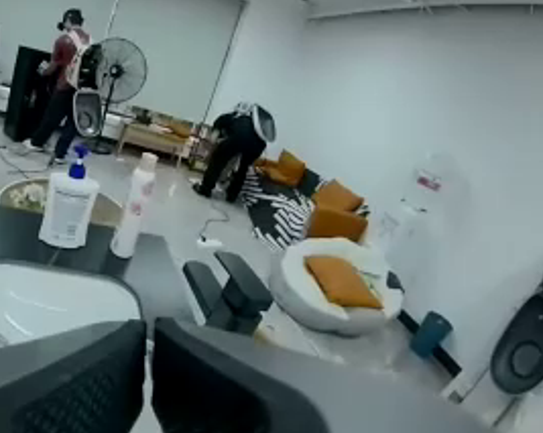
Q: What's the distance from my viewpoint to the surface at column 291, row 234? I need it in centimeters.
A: It's roughly 288.5 centimeters from the lens.
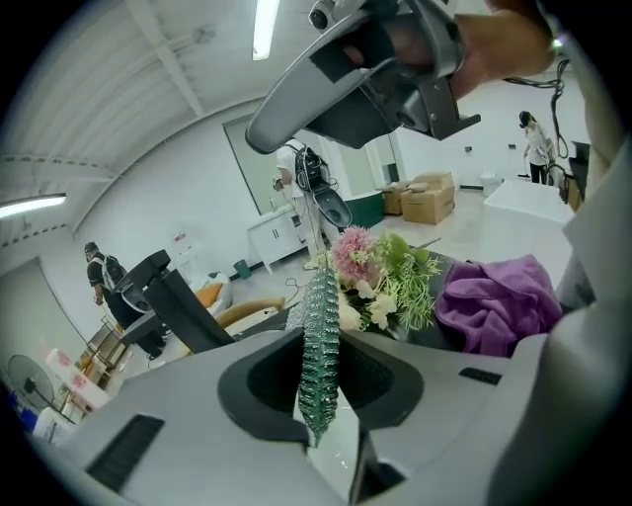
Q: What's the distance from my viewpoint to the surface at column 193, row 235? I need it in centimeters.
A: It's roughly 196.0 centimeters from the lens.
